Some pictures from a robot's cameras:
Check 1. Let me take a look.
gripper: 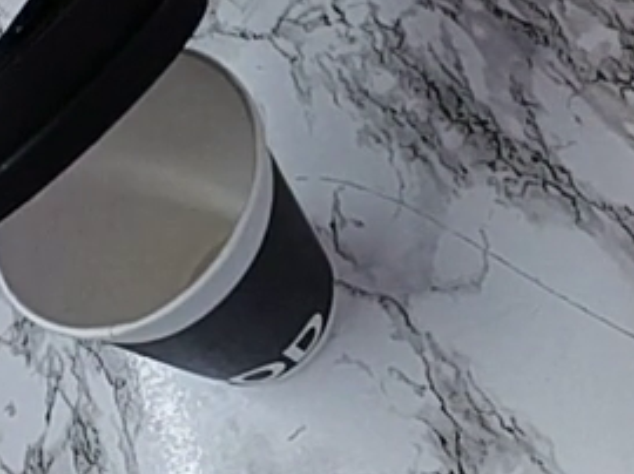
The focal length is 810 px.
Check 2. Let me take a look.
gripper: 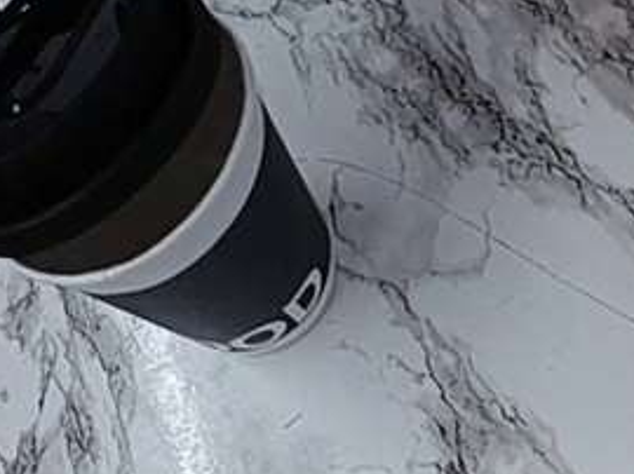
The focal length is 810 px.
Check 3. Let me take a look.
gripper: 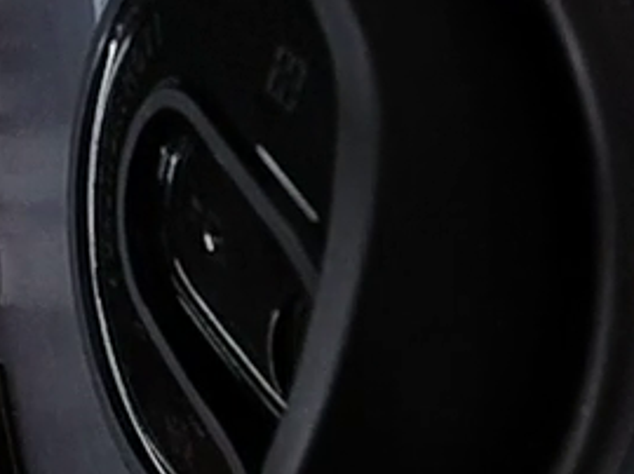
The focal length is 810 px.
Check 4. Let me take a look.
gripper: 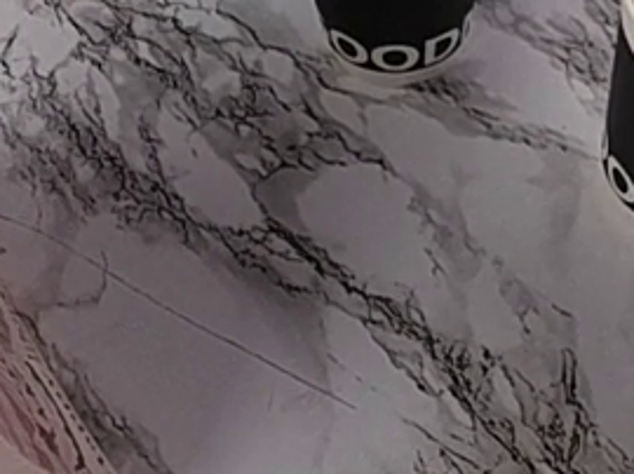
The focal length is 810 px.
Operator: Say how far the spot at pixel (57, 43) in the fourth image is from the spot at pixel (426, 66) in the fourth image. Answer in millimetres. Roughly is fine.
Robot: 185
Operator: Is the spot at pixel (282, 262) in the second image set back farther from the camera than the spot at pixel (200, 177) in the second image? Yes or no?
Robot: yes
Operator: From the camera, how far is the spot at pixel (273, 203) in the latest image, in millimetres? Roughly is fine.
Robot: 327
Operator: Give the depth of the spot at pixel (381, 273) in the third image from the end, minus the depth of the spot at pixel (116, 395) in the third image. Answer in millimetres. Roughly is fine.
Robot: 183
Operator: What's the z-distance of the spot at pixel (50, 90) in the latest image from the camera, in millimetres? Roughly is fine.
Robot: 369
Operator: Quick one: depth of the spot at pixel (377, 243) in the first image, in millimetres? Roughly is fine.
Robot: 305
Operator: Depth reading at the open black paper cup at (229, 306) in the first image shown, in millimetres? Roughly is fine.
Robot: 209
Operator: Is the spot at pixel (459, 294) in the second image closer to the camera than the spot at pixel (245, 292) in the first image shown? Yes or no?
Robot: no
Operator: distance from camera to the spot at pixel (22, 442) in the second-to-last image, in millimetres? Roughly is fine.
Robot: 636
